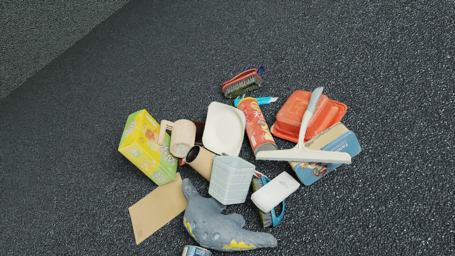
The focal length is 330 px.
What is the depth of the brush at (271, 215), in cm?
83.7
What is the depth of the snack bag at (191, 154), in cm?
109.6
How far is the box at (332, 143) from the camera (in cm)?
81.6
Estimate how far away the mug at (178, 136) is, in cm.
108.3
